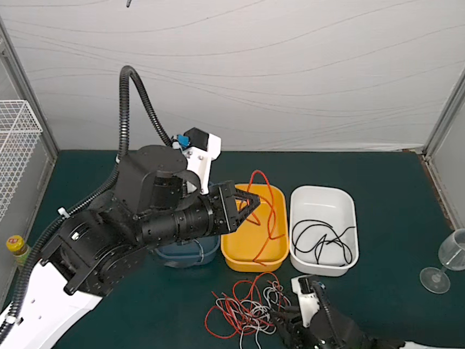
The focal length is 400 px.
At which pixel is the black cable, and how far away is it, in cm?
(342, 243), 102.3 cm
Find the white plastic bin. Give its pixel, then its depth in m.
(324, 228), 1.067 m
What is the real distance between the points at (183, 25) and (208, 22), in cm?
6.2
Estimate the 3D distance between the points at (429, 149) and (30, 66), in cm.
118.8
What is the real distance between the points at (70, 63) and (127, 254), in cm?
78.4
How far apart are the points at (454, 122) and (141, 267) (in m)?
1.085
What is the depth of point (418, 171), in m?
1.206
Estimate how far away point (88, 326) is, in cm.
42.5
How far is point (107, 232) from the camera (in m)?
0.419
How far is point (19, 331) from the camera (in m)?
0.386
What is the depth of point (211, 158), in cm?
53.7
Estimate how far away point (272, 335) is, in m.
0.862
